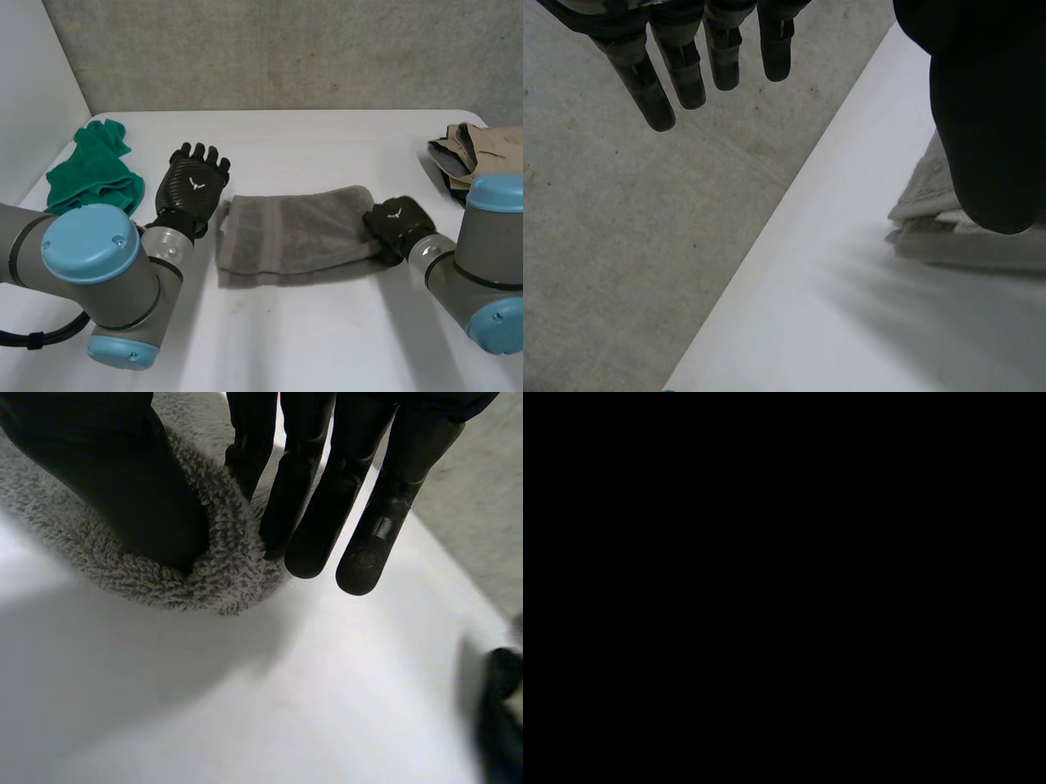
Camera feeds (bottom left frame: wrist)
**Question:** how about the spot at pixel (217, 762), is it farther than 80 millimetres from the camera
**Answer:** yes

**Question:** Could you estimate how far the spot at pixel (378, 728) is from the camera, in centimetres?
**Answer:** approx. 17.8 centimetres

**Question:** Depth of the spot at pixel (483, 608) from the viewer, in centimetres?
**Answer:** approx. 44.6 centimetres

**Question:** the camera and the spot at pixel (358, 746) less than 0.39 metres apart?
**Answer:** yes

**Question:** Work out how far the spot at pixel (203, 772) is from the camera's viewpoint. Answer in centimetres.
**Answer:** approx. 11.8 centimetres

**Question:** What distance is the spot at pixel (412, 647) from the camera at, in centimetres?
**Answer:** approx. 25.2 centimetres

